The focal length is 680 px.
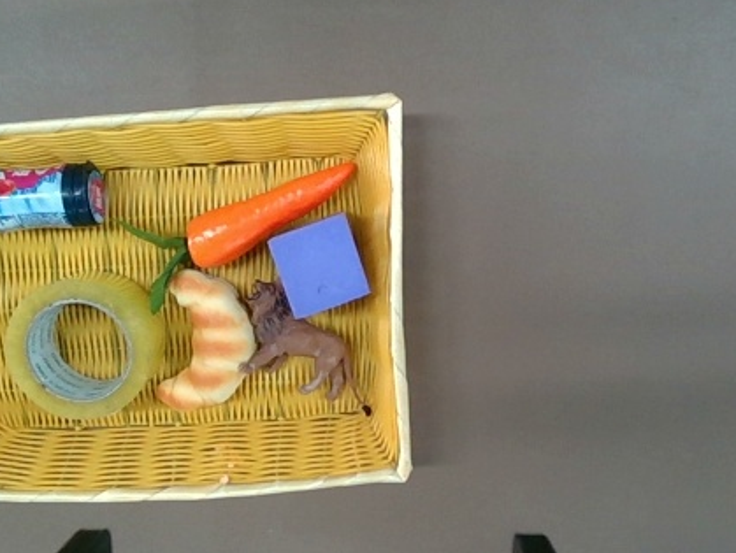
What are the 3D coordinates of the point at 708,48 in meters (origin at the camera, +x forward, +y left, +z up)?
(0.541, -0.269, 0.180)

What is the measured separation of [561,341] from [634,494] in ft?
0.53

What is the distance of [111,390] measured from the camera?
52.3cm

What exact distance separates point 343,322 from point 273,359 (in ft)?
0.21

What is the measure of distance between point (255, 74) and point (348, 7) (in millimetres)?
89

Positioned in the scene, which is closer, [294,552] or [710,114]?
[710,114]

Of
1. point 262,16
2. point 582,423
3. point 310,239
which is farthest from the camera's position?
point 582,423

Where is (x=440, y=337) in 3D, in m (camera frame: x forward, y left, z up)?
(0.575, -0.061, -0.052)

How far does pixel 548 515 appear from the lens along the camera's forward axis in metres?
0.60

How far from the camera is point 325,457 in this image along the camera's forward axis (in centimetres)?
54.0

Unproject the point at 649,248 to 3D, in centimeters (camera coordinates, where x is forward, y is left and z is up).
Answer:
(56.5, -23.3, 2.3)

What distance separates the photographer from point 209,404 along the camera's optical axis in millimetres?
547

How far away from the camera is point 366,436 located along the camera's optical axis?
0.55 meters

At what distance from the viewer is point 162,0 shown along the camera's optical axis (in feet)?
1.74

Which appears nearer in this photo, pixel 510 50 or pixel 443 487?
pixel 510 50

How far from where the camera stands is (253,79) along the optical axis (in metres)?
0.54

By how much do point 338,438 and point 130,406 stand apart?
0.593 feet

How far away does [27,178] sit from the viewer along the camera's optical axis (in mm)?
501

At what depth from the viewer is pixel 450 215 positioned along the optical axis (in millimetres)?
558

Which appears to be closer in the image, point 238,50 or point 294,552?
point 238,50

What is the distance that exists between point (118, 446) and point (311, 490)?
17.0 centimetres

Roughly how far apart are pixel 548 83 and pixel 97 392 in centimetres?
43.3

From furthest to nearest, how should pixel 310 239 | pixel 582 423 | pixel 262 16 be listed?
pixel 582 423, pixel 262 16, pixel 310 239
